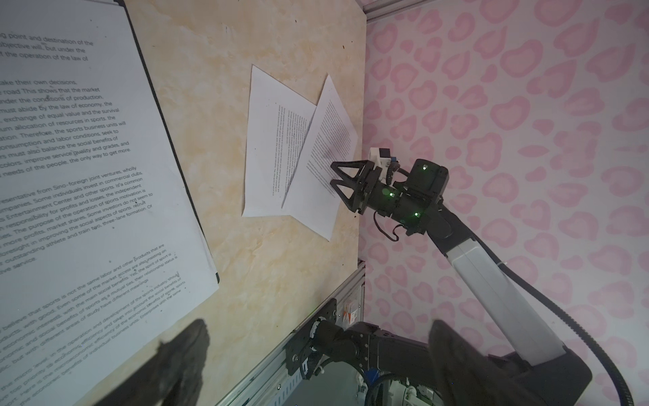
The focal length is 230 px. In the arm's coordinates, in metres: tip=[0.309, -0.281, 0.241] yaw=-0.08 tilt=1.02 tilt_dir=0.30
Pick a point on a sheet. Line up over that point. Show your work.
Sheet: at (106, 265)
Spot straight below the gripper: (113, 241)
Offset right in the image ≈ -0.007 m
Offset up in the image ≈ -0.021 m
Image right, in the arm's axes = (cos(yaw), sin(yaw)) = (cos(-0.08), sin(-0.08)) = (0.997, -0.080)
Image up, in the arm's axes = (-sin(yaw), cos(yaw)) = (0.080, 0.997)
Move = offset right × image right + offset up × image up = -0.007 × (0.997, -0.080) + (-0.021) × (0.080, 0.997) = (-0.009, -0.020) m
Target = tip + move = (0.309, -0.281) + (-0.009, -0.020) = (0.300, -0.301) m
Length of the move = √((-0.009)² + (-0.020)²) = 0.022 m
Lined up already (within 0.02 m)? 0.022 ≥ 0.02, so no
